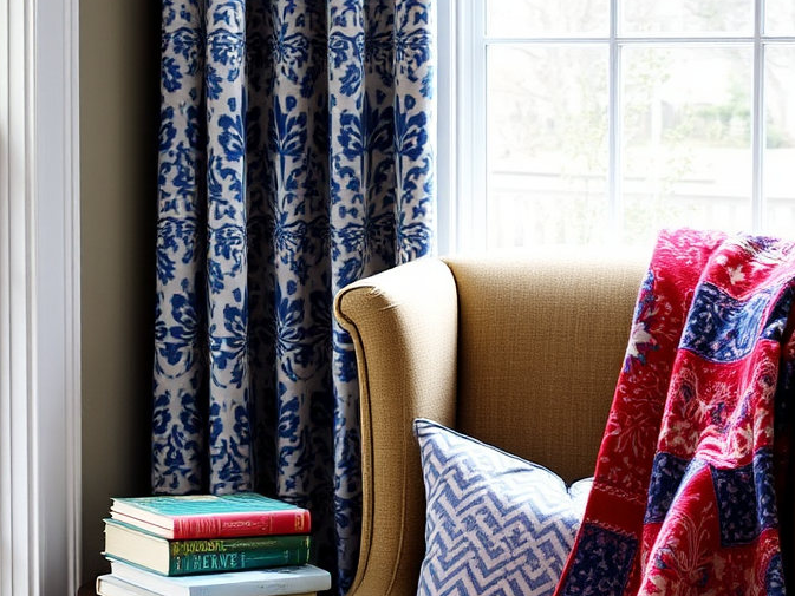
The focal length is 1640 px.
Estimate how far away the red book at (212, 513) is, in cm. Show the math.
Edges: (114, 521), (310, 512)
Physical size ≈ 29.3 cm
Size in pixels = √((310 - 114)² + (521 - 512)²) = 196 px
Depth = focal length · physical size / size in pixels = 1640 · 29.3 / 196 = 245.2 cm
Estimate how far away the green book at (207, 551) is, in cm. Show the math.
Edges: (105, 544), (309, 561)
Physical size ≈ 30.2 cm
Size in pixels = √((309 - 105)² + (561 - 544)²) = 205 px
Depth = focal length · physical size / size in pixels = 1640 · 30.2 / 205 = 241.6 cm
